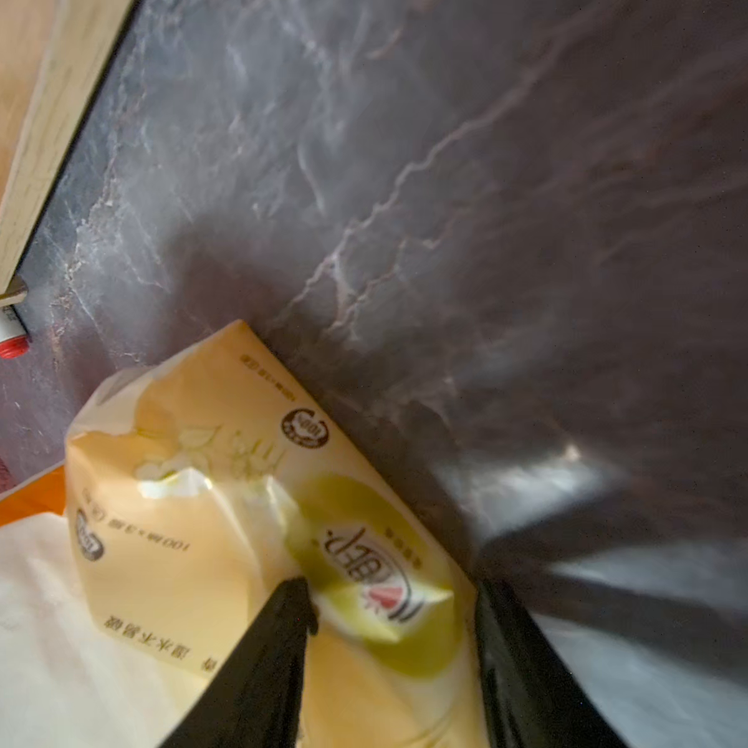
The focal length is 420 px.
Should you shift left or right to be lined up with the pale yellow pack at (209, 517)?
Left.
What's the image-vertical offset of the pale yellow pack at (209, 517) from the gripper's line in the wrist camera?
Up by 2.5cm.
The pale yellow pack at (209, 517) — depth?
8.4cm.
